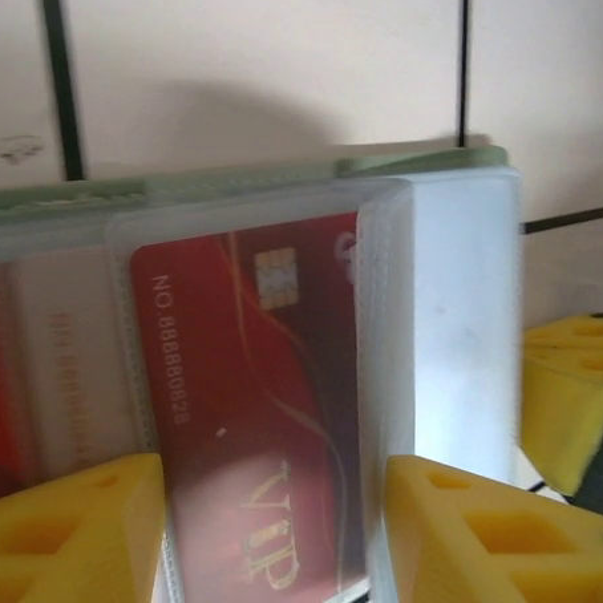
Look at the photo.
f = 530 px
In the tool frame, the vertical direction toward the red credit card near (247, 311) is up.
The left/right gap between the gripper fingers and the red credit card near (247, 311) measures 0.2 inches left.
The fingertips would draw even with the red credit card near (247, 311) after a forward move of 0.5 inches.
